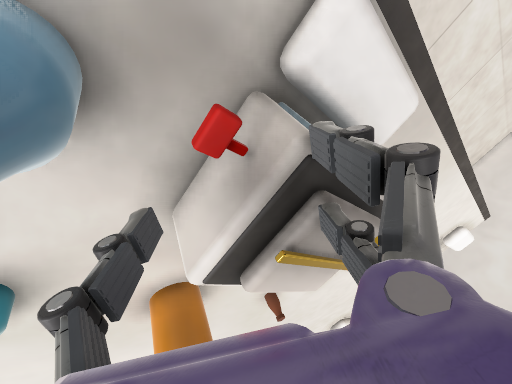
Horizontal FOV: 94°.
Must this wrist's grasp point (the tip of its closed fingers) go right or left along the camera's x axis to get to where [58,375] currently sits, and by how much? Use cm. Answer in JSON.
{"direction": "left", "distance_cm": 4.5}

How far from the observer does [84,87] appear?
6.53 inches

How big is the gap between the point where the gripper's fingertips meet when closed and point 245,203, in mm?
29

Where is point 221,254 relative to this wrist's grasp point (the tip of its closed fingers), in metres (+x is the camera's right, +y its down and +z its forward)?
(-0.016, 0.039, 0.045)

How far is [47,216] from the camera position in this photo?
214mm

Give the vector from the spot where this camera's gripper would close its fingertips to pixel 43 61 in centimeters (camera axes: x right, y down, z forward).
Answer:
(-8.0, -6.7, -4.2)

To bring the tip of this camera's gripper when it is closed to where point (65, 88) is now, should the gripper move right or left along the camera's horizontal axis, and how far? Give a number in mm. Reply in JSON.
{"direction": "left", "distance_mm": 80}

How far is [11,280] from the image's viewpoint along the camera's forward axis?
0.24 metres

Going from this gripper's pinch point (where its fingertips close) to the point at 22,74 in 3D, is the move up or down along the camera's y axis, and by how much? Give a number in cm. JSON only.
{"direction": "up", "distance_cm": 5.6}

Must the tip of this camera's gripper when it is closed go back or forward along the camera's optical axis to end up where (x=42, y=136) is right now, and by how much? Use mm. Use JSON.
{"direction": "back", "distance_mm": 42}

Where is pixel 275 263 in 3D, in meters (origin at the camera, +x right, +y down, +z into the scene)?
(0.015, 0.056, 0.189)

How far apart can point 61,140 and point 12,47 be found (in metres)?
0.04

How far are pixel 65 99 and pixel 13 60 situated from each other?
0.85 inches

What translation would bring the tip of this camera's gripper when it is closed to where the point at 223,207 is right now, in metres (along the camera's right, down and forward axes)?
(-0.014, 0.002, 0.045)

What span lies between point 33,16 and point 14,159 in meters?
0.09

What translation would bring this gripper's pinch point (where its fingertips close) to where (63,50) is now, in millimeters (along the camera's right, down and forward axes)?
(-96, -89, -12)

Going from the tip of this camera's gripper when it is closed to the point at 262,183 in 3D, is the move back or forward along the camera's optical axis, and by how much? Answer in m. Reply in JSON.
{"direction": "forward", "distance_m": 0.021}

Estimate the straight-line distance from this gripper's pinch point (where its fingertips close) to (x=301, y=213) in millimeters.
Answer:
56

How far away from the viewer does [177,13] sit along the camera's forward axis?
0.16m

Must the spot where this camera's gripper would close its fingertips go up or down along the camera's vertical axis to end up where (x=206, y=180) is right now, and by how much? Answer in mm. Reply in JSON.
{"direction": "up", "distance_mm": 21}
